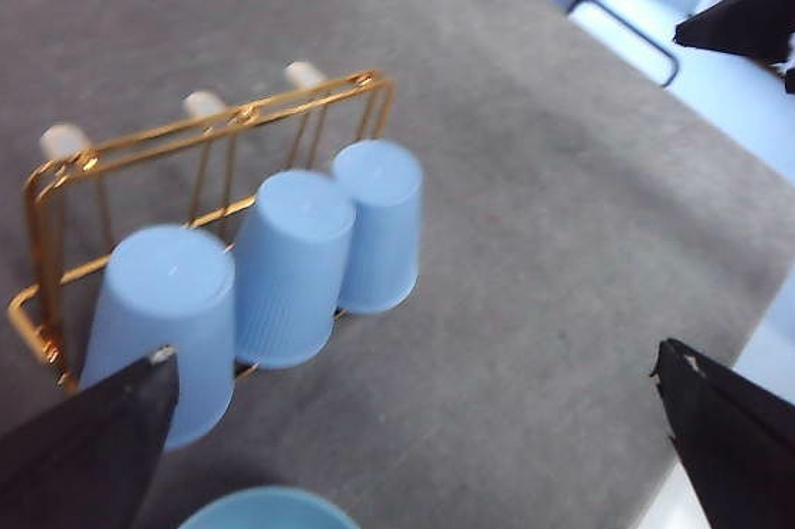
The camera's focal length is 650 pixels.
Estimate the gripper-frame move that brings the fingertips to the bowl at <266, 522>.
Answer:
8.6 cm left, then 21.8 cm down, then 17.2 cm forward
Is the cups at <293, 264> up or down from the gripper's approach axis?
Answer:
down
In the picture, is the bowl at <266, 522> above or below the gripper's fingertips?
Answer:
below
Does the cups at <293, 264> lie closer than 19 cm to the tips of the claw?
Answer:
no
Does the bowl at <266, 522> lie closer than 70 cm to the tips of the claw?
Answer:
yes
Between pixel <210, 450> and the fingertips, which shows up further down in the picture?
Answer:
pixel <210, 450>
